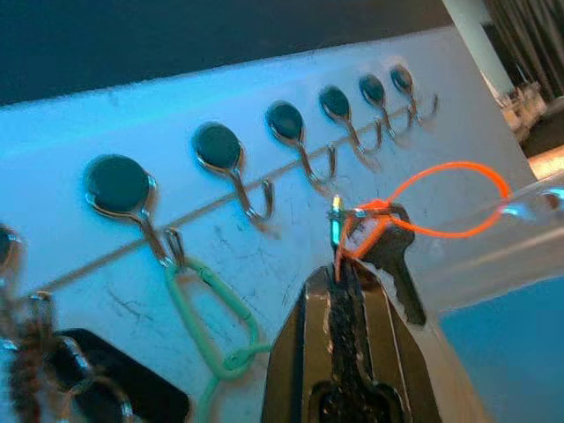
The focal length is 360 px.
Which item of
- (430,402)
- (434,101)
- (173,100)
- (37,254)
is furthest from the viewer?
(434,101)

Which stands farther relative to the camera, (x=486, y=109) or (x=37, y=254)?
(x=486, y=109)

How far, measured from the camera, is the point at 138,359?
4.30 inches

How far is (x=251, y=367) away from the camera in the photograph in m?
0.13

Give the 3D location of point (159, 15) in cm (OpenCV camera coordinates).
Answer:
(-5.5, -8.4, 15.2)

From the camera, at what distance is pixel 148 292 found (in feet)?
0.38

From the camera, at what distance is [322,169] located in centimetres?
18.2

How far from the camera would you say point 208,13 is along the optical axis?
16.7 centimetres

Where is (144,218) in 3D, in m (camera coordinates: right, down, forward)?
(-0.049, 0.002, 0.122)

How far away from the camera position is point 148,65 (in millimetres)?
142

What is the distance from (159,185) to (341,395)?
9.5 centimetres

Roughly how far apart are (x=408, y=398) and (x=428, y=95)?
0.25 m

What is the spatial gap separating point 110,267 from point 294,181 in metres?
0.09

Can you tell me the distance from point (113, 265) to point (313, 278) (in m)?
0.06

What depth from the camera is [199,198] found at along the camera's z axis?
138mm

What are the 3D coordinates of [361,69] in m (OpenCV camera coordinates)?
(0.047, -0.091, 0.228)

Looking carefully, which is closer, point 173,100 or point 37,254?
point 37,254

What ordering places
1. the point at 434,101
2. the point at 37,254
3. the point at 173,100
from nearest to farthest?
the point at 37,254 < the point at 173,100 < the point at 434,101

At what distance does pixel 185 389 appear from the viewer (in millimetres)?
113

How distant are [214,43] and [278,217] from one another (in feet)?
0.28

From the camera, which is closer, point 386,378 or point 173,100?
point 386,378

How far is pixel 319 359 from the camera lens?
0.238 feet

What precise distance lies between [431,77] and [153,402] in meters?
0.28
